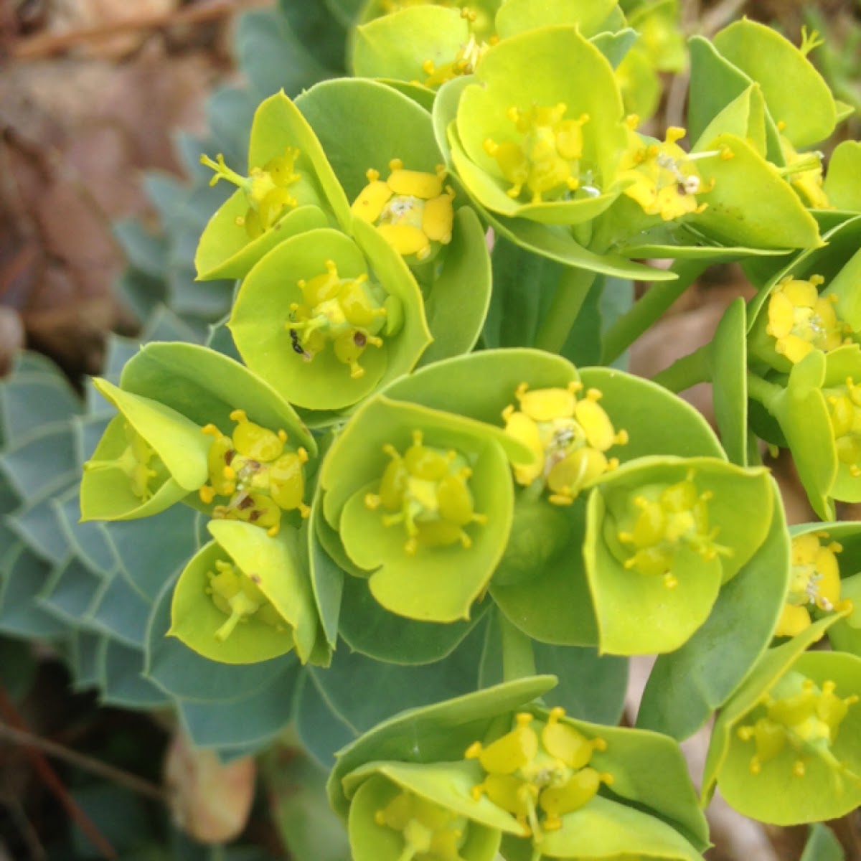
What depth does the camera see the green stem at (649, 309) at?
134 millimeters
